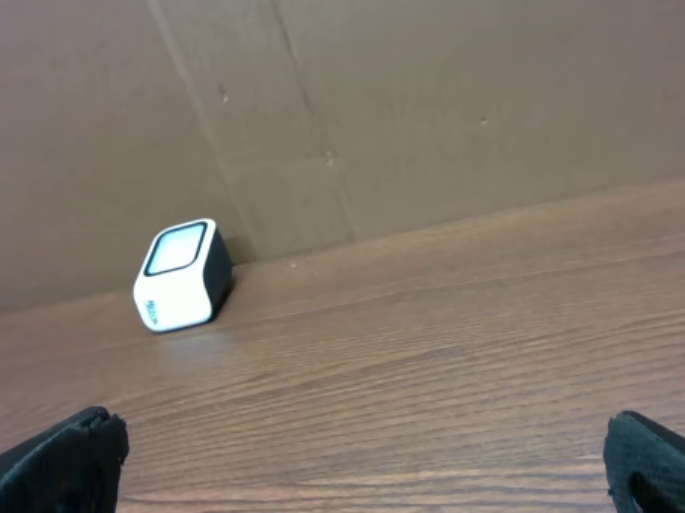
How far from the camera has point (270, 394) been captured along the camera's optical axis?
419mm

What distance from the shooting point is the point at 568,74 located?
51.0 cm

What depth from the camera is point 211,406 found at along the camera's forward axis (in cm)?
43.1

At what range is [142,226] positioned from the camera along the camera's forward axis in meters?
0.723

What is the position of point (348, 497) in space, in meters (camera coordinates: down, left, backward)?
(0.150, -0.004, -0.303)

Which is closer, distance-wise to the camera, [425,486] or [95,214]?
[425,486]

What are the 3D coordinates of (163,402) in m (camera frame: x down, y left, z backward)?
(0.135, 0.165, -0.462)

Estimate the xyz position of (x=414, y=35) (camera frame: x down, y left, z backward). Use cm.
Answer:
(-24.1, -7.9, -52.5)

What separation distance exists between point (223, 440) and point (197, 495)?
0.160 ft

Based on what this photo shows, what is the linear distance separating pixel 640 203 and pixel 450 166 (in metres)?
0.213

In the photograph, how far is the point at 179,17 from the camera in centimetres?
56.7

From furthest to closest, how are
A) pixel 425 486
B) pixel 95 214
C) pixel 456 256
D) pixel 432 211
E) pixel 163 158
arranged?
pixel 95 214 > pixel 163 158 > pixel 432 211 > pixel 456 256 > pixel 425 486

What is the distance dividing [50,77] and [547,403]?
684 mm

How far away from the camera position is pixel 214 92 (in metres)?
0.603

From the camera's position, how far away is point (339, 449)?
34.0 centimetres

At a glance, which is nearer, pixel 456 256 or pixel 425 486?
pixel 425 486

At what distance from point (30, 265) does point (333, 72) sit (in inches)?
23.20

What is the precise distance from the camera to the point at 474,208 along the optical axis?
604mm

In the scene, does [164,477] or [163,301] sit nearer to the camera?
[164,477]

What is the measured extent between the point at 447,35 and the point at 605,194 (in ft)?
0.841

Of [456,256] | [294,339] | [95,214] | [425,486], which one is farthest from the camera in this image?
[95,214]

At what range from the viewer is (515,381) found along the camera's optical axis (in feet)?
1.119

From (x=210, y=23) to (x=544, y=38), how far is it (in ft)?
1.216
